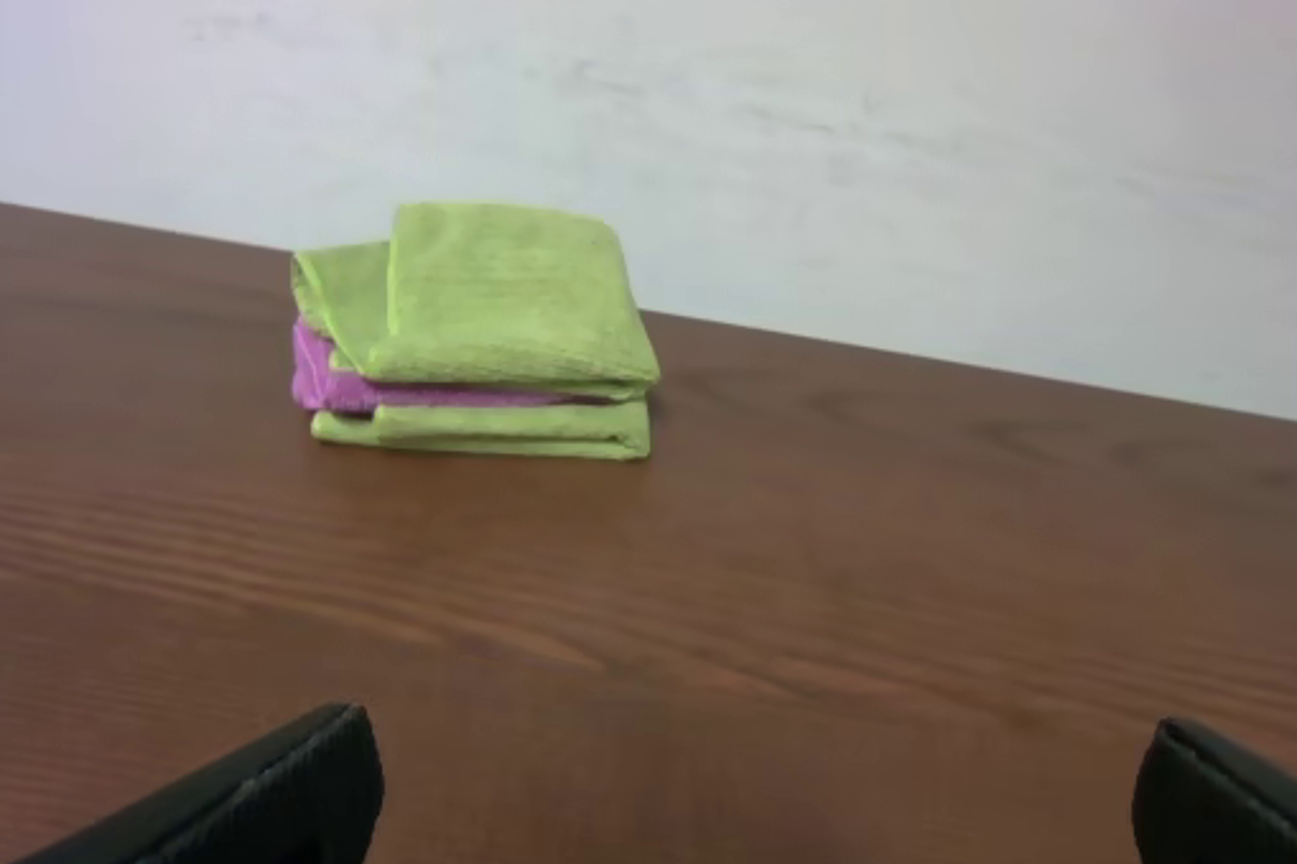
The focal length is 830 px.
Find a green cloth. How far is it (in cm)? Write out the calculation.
Position in the image: (589, 432)
Edge pixels: (312, 429), (648, 429)
Span in the image = 648 − 312 = 336 px
Real span ≈ 16.3 cm
Distance = focal length × real span ÷ span in the image = 830 × 16.3 ÷ 336 = 40.3 cm
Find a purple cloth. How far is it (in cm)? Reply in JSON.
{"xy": [329, 391], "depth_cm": 38.4}
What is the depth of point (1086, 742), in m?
0.326
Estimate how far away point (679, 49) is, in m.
0.559
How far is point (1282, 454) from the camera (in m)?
0.582
